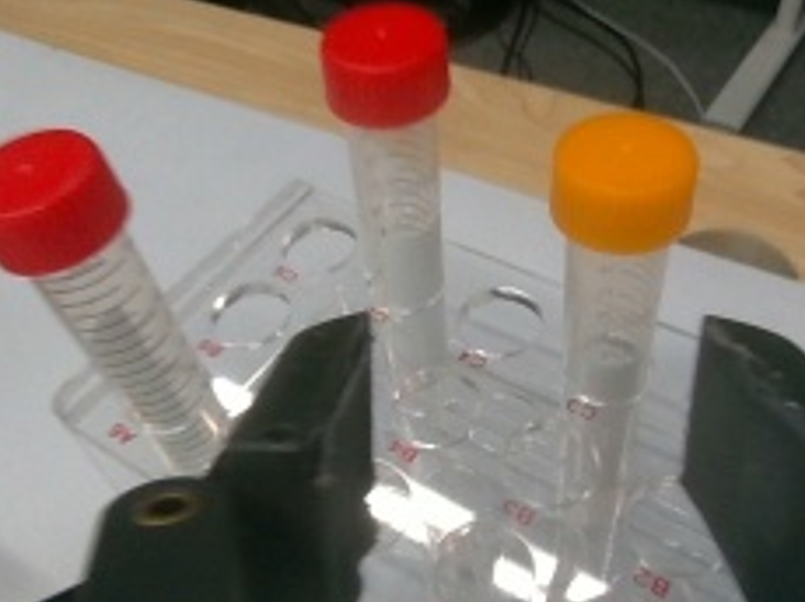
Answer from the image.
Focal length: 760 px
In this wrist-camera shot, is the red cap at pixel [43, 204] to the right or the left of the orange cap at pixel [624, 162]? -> left
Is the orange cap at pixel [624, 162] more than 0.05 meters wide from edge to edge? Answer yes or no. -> No.
